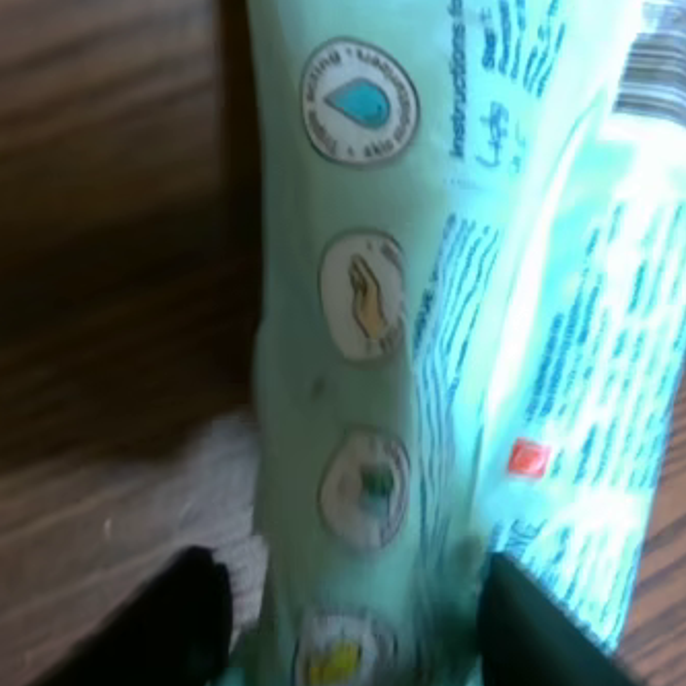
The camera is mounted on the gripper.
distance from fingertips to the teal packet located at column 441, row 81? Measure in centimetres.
Distance from the claw tips to the teal packet located at column 441, row 81 is estimated at 6.8 cm.
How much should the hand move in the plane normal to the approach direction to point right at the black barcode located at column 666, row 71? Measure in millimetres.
The sideways and vertical offset from the gripper's axis to the black barcode located at column 666, row 71 is 39 mm to the right and 67 mm up.
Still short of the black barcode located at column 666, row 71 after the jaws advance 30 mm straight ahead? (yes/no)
no
